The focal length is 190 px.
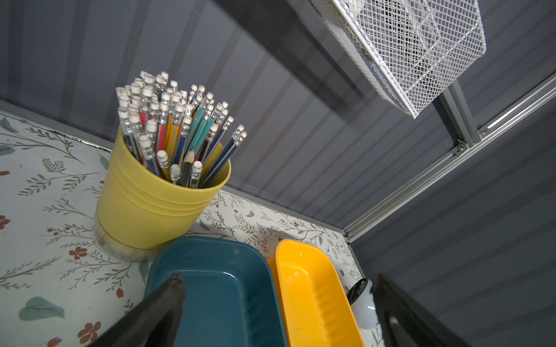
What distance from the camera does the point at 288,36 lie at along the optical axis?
1.031ft

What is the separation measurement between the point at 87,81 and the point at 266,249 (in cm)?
40.6

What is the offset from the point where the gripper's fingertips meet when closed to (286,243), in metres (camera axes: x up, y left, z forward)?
(-0.073, -0.016, 0.268)

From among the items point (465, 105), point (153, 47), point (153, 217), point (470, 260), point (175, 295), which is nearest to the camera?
point (175, 295)

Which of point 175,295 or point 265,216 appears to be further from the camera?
point 265,216

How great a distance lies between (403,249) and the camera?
60.5 cm

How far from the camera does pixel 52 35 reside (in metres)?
0.260

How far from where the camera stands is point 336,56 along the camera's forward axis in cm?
34.8

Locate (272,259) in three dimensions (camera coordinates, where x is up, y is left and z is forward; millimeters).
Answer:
(-134, 8, 323)

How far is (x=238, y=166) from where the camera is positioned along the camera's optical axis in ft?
1.516

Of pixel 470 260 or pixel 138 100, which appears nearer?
pixel 138 100

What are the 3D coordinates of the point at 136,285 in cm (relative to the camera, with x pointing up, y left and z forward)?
(-12.8, 17.2, 23.7)

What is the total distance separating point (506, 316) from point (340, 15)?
0.652 m

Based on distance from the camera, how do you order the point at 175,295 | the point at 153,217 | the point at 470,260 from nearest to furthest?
the point at 175,295
the point at 153,217
the point at 470,260

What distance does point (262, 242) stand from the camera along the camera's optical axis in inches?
16.46

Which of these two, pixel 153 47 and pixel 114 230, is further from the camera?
pixel 153 47

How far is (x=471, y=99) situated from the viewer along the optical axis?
46.9cm

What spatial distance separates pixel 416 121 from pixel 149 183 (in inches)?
22.31

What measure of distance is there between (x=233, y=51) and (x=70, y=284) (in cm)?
34.4

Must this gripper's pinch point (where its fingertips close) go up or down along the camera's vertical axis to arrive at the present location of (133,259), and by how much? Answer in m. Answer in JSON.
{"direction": "down", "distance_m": 0.049}

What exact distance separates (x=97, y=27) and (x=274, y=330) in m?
0.445

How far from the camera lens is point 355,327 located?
32.8cm

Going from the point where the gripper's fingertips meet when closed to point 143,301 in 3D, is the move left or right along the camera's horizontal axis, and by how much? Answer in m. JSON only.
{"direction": "left", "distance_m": 0.051}

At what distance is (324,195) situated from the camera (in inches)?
23.48

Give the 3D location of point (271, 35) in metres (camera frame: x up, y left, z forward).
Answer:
(0.205, 0.009, 0.308)

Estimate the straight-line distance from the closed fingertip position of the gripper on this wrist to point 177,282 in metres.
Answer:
0.046

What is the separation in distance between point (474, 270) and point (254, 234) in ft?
1.787
